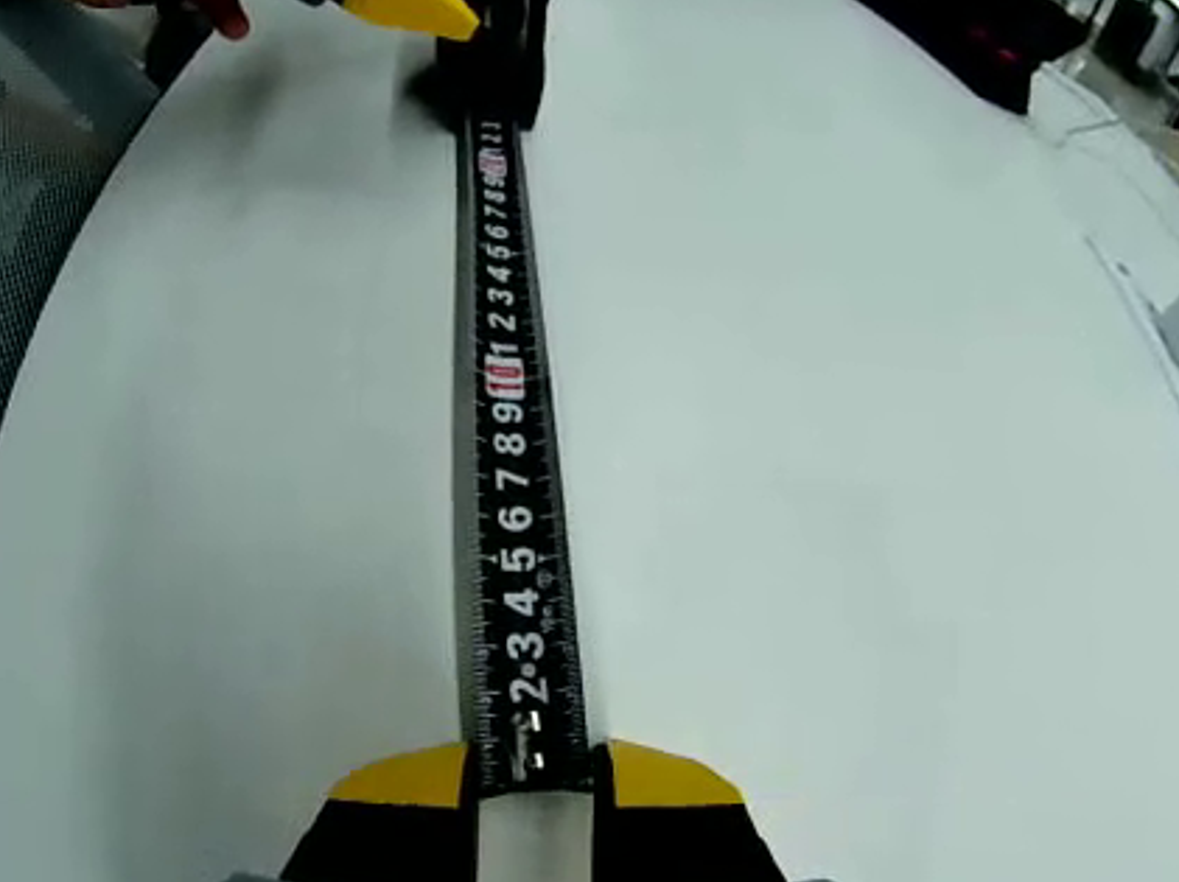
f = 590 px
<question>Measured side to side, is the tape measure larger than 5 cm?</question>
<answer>no</answer>
